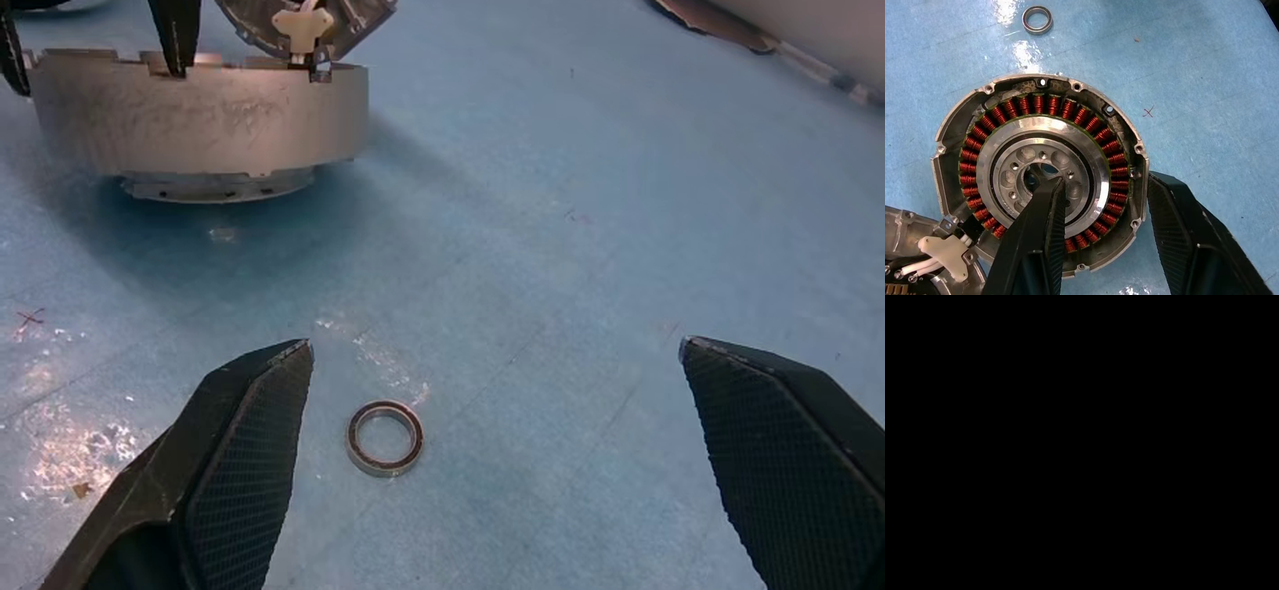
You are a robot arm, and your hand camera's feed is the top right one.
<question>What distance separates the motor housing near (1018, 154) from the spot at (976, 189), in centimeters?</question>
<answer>2.6</answer>
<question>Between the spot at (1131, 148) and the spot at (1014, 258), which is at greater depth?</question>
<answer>spot at (1131, 148)</answer>
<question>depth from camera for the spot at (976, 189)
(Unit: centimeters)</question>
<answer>10.9</answer>
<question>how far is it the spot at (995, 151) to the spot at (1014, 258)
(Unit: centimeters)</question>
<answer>5.4</answer>
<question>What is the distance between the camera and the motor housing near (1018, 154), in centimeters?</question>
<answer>10.4</answer>
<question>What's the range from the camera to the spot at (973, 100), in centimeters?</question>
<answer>10.5</answer>
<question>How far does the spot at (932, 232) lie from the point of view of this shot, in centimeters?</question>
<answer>9.7</answer>
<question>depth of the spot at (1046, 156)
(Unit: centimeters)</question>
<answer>10.5</answer>
